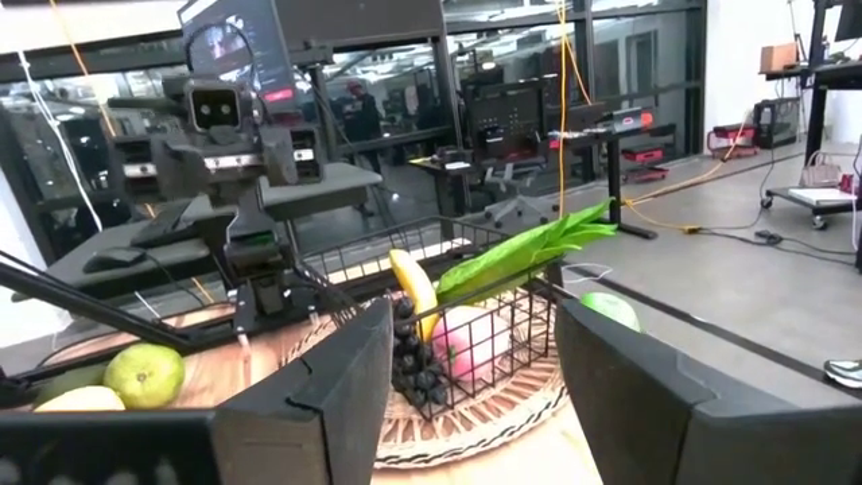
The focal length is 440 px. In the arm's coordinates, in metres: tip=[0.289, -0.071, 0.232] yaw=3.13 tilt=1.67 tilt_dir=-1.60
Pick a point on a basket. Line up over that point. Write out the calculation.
Basket: pixel (499, 336)
Spot straight below the gripper: below the picture
Gap right in the picture ≈ 0.026 m
Gap up in the picture ≈ 0.301 m
Picture right, in the arm's axes = (cos(yaw), sin(yaw)) = (cos(3.13), sin(3.13)) = (-1.000, 0.012)
Picture up, in the arm's axes = (-sin(yaw), cos(yaw)) = (-0.012, -1.000)
Move = gap right × picture right + gap up × picture up = 0.026 × (-1.000, 0.012) + 0.301 × (-0.012, -1.000) = (-0.030, -0.301) m
Target = tip + move = (0.289, -0.071) + (-0.030, -0.301) = (0.259, -0.372) m
Length of the move = √((-0.030)² + (-0.301)²) = 0.302 m
Lined up before the move (within 0.02 m)? 0.302 ≥ 0.02, so no
